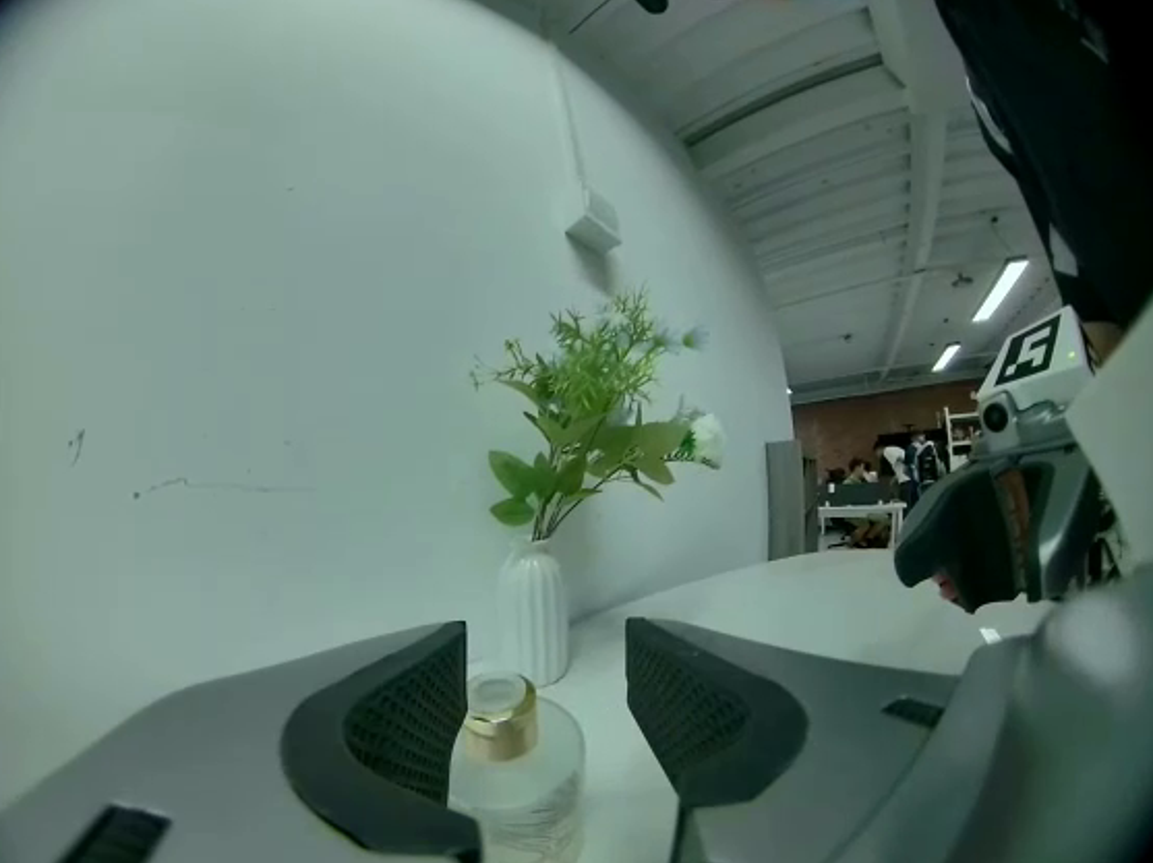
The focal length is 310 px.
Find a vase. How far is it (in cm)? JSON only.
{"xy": [533, 594], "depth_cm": 24.4}
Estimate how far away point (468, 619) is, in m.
0.291
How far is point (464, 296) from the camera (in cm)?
30.6
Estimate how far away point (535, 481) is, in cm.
25.4
